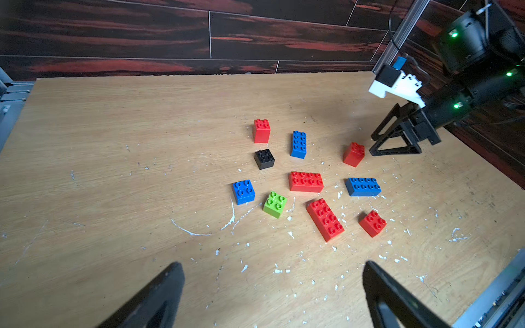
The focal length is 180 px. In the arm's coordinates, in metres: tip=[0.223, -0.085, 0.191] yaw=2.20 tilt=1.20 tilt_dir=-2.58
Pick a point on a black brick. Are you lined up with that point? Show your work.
Black brick: at (265, 158)
Going straight down, the gripper lands at: (240, 311)
Offset right in the picture ≈ 0.024 m
Offset up in the picture ≈ 0.227 m
Picture right, in the arm's axes = (cos(yaw), sin(yaw)) = (cos(2.20), sin(2.20)) = (-0.589, 0.808)
Picture up, in the arm's axes = (-sin(yaw), cos(yaw)) = (-0.808, -0.589)
Move = offset right × picture right + offset up × picture up = 0.024 × (-0.589, 0.808) + 0.227 × (-0.808, -0.589) = (-0.198, -0.114) m
Target = tip + move = (0.223, -0.085) + (-0.198, -0.114) = (0.025, -0.199) m
Distance to move = √((-0.198)² + (-0.114)²) = 0.228 m
Lined up (within 0.02 m)? 0.228 ≥ 0.02, so no
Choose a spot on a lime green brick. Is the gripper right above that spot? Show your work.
Lime green brick: at (275, 204)
Going straight down, the gripper lands at: (240, 311)
Offset right in the picture ≈ 0.044 m
Offset up in the picture ≈ 0.136 m
Picture right, in the arm's axes = (cos(yaw), sin(yaw)) = (cos(2.20), sin(2.20)) = (-0.589, 0.808)
Picture up, in the arm's axes = (-sin(yaw), cos(yaw)) = (-0.808, -0.589)
Move = offset right × picture right + offset up × picture up = 0.044 × (-0.589, 0.808) + 0.136 × (-0.808, -0.589) = (-0.136, -0.045) m
Target = tip + move = (0.223, -0.085) + (-0.136, -0.045) = (0.087, -0.130) m
Distance to move = √((-0.136)² + (-0.045)²) = 0.143 m
Lined up (within 0.02 m)? 0.143 ≥ 0.02, so no
